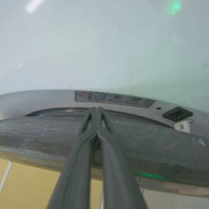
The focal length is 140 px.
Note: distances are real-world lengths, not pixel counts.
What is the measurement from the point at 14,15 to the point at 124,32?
57 mm

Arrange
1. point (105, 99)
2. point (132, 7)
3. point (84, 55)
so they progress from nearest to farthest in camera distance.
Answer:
point (132, 7)
point (84, 55)
point (105, 99)

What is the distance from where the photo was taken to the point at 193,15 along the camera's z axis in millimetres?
63

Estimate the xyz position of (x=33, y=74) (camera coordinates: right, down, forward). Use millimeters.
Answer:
(-55, -23, 105)

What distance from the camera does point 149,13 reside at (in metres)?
0.06

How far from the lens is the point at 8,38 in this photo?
8.0 cm

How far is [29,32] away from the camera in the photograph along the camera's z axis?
0.08m

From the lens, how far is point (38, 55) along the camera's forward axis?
89 millimetres

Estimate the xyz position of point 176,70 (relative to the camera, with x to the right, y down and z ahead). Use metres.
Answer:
(0.044, -0.021, 0.090)

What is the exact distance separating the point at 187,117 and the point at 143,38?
0.400ft

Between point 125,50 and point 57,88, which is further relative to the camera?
point 57,88

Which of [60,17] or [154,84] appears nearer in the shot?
[60,17]

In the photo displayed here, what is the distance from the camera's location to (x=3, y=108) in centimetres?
18.5

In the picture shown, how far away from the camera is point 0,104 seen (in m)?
0.18

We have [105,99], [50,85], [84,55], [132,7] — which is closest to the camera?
[132,7]

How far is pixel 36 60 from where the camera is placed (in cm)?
9.2

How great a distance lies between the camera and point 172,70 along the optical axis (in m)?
0.09

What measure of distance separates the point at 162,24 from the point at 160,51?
1.6cm

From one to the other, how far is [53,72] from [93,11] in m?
0.05

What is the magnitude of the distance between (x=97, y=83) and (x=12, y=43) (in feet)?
0.20

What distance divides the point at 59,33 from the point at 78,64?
0.02 meters

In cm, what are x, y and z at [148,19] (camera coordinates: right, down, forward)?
(2.0, -3.9, 6.6)

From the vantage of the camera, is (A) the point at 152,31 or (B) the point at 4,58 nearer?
(A) the point at 152,31
